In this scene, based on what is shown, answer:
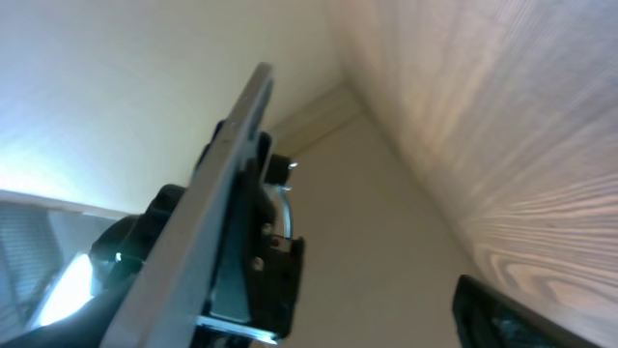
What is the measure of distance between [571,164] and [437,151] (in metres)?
0.285

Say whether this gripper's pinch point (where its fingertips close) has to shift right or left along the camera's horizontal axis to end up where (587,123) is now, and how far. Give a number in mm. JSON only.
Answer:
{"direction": "right", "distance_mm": 195}

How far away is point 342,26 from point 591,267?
55.1 cm

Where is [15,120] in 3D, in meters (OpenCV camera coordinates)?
(-0.495, -0.090, 0.530)

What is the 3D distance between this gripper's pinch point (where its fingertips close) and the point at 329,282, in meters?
0.754

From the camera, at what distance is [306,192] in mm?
891

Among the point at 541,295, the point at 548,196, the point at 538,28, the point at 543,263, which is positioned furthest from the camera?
the point at 541,295

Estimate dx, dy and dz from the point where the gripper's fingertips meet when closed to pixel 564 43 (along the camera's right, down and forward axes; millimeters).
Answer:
(164, -117, 102)

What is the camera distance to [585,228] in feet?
0.929

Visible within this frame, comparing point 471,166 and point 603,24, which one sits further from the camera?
point 471,166

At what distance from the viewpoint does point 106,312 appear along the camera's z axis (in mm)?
69

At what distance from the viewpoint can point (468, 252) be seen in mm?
738

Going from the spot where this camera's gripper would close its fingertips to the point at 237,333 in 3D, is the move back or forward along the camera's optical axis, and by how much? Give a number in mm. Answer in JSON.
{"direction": "forward", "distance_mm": 75}

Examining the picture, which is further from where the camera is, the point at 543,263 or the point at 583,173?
the point at 543,263

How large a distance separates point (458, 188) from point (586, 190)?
0.298m

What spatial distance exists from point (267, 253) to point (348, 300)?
698 mm

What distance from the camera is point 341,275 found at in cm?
80.1

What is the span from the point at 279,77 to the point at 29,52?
47.6cm

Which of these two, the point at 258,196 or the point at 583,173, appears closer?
the point at 258,196

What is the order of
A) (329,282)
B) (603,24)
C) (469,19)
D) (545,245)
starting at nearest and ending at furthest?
(603,24)
(469,19)
(545,245)
(329,282)

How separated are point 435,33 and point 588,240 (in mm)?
250

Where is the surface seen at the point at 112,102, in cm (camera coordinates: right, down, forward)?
(-36.9, -13.4, 59.3)

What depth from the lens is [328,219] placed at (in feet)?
2.788

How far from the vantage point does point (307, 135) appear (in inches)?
36.63

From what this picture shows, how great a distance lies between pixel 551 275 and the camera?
401 millimetres

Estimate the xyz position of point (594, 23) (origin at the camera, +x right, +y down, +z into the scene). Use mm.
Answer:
(160, -83, 173)

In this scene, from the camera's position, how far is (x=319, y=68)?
0.826m
